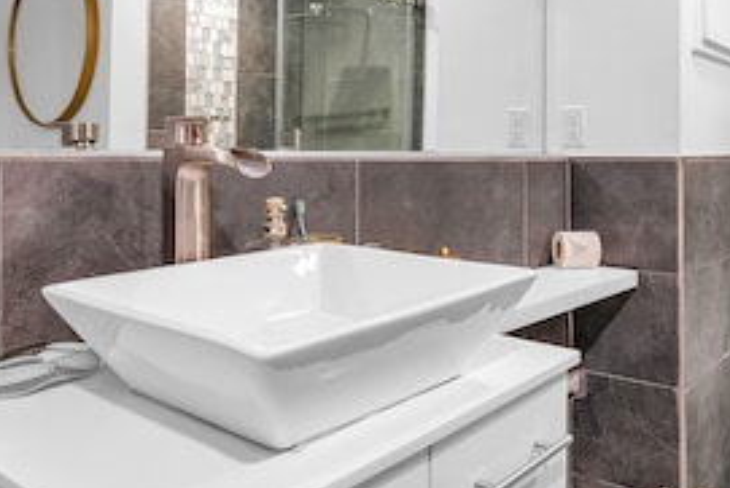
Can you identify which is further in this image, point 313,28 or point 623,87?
point 623,87

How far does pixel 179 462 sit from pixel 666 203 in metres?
1.41

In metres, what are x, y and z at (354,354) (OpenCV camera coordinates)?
(0.00, 0.12, 0.81)

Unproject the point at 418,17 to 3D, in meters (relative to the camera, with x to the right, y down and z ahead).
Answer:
(0.14, -0.58, 1.78)

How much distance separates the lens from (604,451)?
1.95 metres

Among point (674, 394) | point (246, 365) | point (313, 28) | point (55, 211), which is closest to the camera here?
point (246, 365)

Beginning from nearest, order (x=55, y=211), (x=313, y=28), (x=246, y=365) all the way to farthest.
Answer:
(x=246, y=365) < (x=55, y=211) < (x=313, y=28)

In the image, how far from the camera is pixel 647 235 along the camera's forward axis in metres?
1.82

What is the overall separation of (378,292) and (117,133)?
1.62 ft

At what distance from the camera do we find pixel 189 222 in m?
1.21

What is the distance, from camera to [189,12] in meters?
1.32

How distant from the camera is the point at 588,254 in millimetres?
1869

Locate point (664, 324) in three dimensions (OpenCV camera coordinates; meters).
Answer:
(0.79, 0.21, 1.80)

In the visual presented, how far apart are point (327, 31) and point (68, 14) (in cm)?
51

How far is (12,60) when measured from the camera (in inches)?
45.0

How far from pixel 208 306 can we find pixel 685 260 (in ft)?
4.08

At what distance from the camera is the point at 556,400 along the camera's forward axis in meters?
1.16

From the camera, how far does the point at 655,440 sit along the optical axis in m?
1.84

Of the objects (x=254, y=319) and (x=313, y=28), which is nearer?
(x=254, y=319)

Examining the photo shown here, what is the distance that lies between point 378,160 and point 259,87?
1.06 feet

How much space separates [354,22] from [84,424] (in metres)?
1.02

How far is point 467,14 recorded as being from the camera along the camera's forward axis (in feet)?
6.19

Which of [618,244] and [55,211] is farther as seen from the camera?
[618,244]
